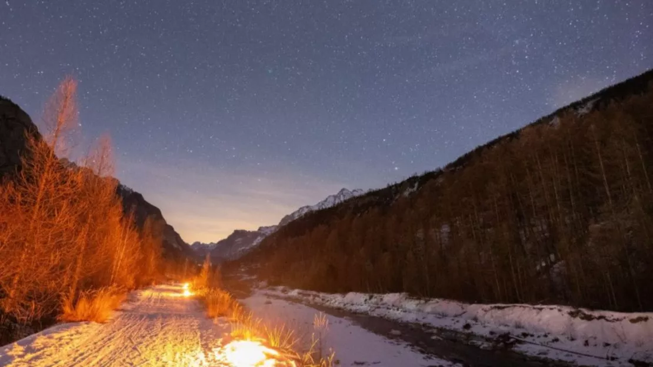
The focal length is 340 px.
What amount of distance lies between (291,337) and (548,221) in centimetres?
3672

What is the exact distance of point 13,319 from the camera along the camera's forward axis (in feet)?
44.8

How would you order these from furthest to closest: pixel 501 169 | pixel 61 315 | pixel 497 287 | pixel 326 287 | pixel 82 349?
pixel 326 287
pixel 501 169
pixel 497 287
pixel 61 315
pixel 82 349

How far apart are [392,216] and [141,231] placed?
51.3 meters

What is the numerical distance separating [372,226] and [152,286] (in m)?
45.3

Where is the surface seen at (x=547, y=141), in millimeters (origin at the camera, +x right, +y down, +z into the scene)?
(25360, -4829, 38719)

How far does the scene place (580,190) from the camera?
124 ft

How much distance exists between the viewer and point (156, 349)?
1061 cm

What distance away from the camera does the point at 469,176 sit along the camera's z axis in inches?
1919

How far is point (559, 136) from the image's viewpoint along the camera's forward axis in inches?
1531

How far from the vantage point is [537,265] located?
37.4 m

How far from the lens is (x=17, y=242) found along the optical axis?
12.4 m

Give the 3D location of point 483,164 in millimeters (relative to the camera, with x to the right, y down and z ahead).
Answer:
(22270, -2716, 47906)

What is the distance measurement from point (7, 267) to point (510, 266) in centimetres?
3713

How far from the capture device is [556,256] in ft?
122

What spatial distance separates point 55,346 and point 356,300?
4383 cm

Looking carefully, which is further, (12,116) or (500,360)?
(12,116)

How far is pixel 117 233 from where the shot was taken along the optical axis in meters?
32.4

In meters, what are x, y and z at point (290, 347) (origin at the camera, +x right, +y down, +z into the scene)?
(-1.63, 7.52, 15.43)

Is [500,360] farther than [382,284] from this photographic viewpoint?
No

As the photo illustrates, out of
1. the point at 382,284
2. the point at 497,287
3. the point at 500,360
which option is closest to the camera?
the point at 500,360

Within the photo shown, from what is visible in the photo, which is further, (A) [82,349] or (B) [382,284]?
(B) [382,284]

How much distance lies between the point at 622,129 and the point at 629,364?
23.3m
